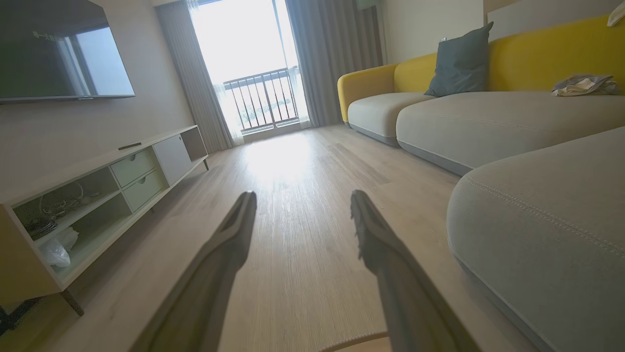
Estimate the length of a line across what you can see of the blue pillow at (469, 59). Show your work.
Real size ≈ 34.8 cm
Edge pixels: (437, 56), (488, 61)
Size in pixels = sqrt((488 - 437)^2 + (61 - 56)^2) = 51 px
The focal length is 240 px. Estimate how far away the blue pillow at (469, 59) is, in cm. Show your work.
Distance from the camera = focal length * real size / size in pixels = 240 * 34.8 / 51 = 163.8 cm
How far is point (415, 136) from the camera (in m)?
1.451
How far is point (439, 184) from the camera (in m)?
1.191
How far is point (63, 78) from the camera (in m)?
1.294
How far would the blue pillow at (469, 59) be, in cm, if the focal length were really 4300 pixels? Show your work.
Distance from the camera = focal length * real size / size in pixels = 4300 * 34.8 / 51 = 2934.1 cm
